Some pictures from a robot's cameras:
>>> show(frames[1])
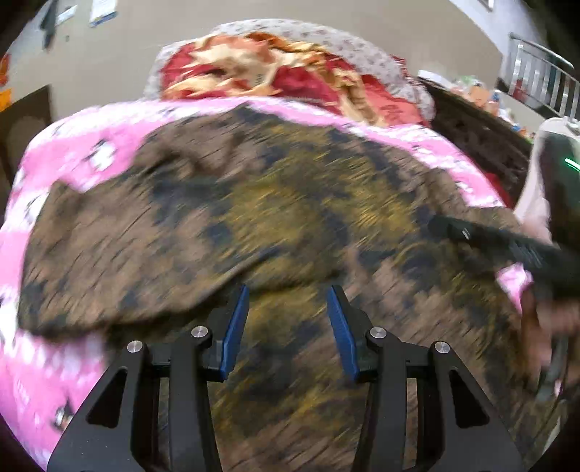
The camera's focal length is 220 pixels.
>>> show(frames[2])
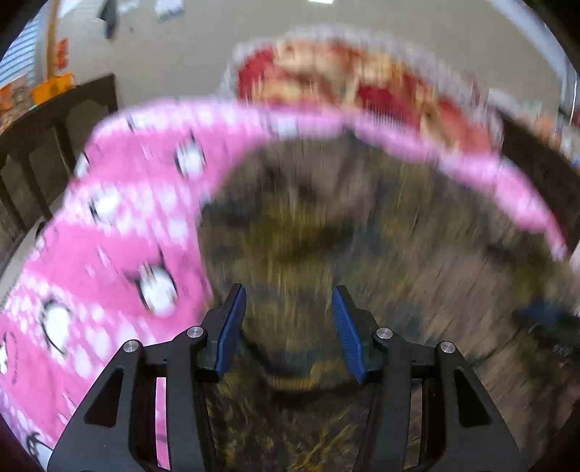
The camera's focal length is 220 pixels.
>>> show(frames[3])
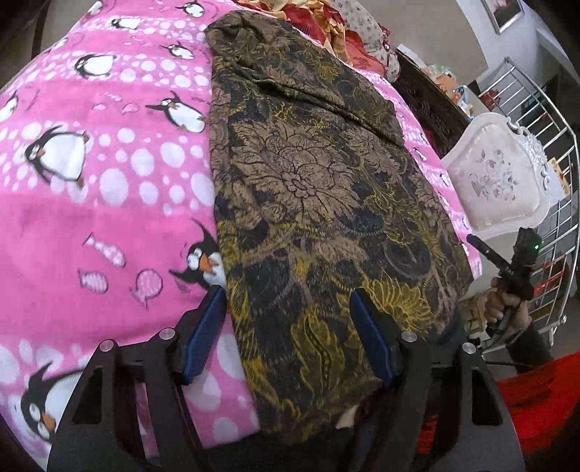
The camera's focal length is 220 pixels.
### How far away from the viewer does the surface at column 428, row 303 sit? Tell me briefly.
Somewhere near 7.4 inches.

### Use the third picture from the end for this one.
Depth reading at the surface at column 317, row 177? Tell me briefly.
Maybe 9.4 inches.

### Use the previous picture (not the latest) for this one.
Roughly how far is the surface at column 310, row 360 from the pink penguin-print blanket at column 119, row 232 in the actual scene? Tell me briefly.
I'd say 8.0 inches.

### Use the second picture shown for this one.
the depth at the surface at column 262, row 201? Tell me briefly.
7.5 inches, roughly.

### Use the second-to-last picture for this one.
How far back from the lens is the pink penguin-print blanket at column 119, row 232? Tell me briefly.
About 6.9 inches from the camera.

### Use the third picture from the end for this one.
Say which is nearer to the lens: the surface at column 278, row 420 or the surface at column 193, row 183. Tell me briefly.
The surface at column 278, row 420 is in front.

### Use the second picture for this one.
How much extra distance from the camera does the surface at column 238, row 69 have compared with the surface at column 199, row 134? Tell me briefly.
17.7 inches more distance.

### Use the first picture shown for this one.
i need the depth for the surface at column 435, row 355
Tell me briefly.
2.3 inches, roughly.

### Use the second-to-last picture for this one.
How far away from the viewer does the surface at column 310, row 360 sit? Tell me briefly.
It's roughly 4.7 inches from the lens.

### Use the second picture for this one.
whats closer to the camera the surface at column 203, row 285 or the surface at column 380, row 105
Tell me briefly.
The surface at column 203, row 285.

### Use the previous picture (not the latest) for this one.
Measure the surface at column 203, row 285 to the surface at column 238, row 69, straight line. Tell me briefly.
Just about 33.9 inches.

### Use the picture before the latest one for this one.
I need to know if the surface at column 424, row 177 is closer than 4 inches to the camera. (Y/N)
N

